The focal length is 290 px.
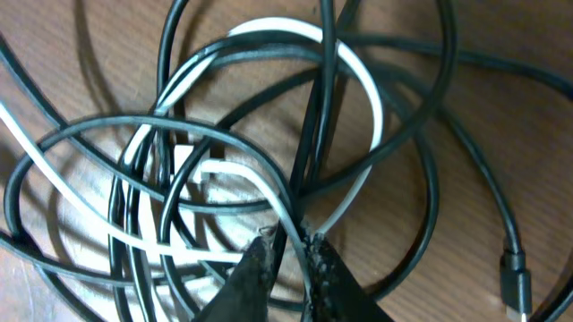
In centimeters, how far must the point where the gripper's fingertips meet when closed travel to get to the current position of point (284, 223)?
1.4

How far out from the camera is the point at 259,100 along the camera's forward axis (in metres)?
0.12

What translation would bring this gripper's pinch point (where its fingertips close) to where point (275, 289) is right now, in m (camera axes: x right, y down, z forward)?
(-0.004, 0.024, 0.036)

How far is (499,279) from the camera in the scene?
12.7 centimetres

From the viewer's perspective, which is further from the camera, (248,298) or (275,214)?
(275,214)

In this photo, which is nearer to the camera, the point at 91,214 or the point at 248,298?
the point at 248,298

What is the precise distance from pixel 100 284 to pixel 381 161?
0.460 ft

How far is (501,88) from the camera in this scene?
0.391 feet

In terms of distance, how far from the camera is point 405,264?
0.411ft

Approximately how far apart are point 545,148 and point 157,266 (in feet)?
0.57

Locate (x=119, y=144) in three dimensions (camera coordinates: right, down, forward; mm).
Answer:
(-73, -7, 128)

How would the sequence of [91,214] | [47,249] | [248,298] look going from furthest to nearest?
[47,249] → [91,214] → [248,298]

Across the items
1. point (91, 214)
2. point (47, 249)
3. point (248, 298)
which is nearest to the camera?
point (248, 298)

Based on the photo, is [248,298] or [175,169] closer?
[248,298]

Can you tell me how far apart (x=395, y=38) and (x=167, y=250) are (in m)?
0.12

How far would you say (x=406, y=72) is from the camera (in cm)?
11.9

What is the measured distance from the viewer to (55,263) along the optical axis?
130 millimetres

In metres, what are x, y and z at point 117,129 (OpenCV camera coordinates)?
(-0.073, -0.013, 0.127)

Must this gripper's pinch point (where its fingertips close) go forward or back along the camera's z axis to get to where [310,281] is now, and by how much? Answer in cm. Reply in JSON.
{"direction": "back", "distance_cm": 2.2}

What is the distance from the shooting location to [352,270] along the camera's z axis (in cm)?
13.0

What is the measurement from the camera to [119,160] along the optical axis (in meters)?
0.12

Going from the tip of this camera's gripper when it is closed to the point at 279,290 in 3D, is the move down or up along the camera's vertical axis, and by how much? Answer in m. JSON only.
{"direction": "down", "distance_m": 0.024}

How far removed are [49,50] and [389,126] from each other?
15.0 centimetres

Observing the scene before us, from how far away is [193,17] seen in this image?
0.397ft

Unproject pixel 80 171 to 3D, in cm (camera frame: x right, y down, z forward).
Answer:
(-9.2, 0.5, 13.0)

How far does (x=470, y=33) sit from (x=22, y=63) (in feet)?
0.63

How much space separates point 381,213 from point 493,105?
64mm
